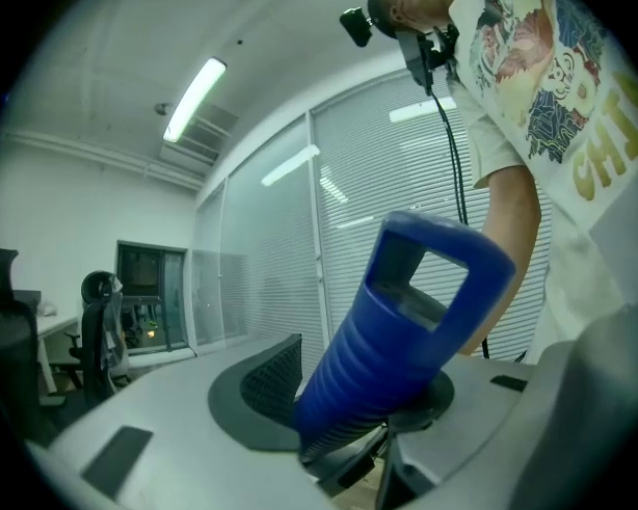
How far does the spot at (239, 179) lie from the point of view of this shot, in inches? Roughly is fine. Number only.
65
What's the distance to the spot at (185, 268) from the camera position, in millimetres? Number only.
2623
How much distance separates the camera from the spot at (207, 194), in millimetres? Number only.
2279
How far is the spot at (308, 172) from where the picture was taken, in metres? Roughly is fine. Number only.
1.05
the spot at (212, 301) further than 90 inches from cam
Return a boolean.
False
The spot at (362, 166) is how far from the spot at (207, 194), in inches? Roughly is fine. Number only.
104
